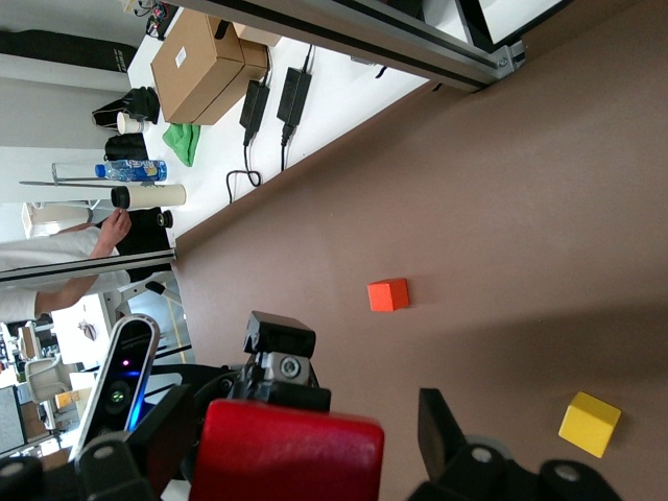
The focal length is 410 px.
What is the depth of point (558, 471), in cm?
9.8
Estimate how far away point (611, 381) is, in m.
0.52
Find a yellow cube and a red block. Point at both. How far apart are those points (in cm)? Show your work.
Yellow cube: at (589, 425), depth ≈ 49.4 cm
Red block: at (287, 459), depth ≈ 13.9 cm
Difference across the image ≈ 35.8 cm
Depth difference = 49.4 − 13.9 = 35.5 cm
Distance = √(difference across the image² + depth difference²) = √(35.8² + 35.5²) = 50.4 cm
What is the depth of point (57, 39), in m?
2.33
